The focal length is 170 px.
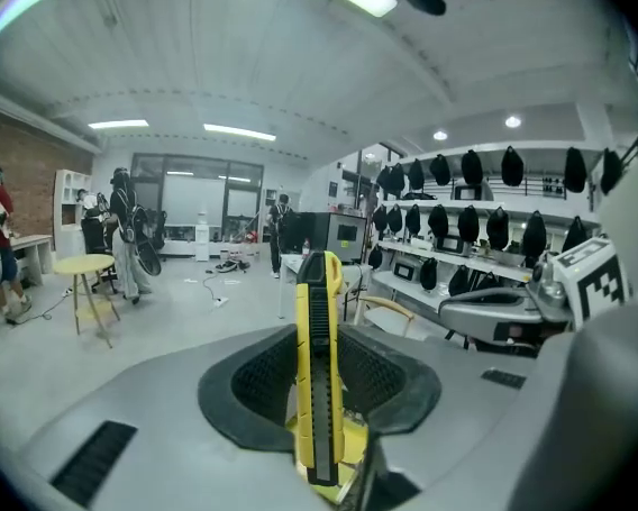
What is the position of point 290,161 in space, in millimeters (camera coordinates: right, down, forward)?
(-759, -2518, 4073)

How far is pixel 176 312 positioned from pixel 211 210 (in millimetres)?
2963

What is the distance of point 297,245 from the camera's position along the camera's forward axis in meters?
1.862

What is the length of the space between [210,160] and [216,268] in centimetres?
269.4

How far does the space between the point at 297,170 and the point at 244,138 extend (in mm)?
1620

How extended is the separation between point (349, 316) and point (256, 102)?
3.323 metres

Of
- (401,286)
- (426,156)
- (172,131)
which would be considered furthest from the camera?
(172,131)

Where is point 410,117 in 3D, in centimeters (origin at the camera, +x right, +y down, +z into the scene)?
(131.5, -192.6, 178.2)

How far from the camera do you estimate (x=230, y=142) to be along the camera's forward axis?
3.178 metres

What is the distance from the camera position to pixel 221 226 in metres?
3.885

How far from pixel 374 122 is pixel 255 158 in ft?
9.693

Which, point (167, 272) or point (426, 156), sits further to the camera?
point (167, 272)

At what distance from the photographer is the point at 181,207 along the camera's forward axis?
327.3 cm

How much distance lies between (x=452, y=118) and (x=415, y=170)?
1312 millimetres

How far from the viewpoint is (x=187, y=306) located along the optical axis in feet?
5.646

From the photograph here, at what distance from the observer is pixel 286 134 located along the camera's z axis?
2854 millimetres

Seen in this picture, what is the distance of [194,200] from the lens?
340.5 centimetres

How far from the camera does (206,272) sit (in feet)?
9.224

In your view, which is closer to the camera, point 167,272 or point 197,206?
point 167,272

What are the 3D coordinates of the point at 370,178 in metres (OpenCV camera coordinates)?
(1.922, -2.871, 5.786)

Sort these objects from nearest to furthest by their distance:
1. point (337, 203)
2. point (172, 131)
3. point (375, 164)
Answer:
point (172, 131), point (337, 203), point (375, 164)

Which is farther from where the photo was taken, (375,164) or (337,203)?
(375,164)

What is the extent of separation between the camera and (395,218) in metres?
1.497
